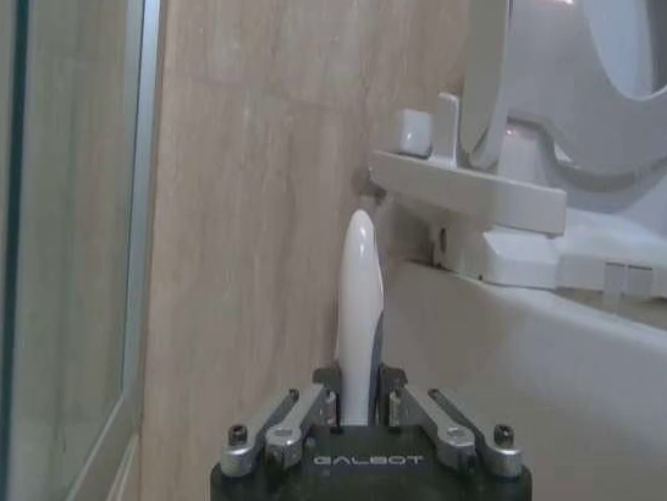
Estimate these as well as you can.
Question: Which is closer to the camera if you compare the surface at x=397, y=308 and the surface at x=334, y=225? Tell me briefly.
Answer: The surface at x=397, y=308, I think.

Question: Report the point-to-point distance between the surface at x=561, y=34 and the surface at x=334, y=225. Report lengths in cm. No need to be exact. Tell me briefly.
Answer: About 44 centimeters apart.

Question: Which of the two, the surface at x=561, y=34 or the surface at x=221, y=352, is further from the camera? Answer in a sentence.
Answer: I'd go with the surface at x=221, y=352.

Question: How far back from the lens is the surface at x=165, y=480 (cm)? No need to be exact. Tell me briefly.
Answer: 72 centimeters.

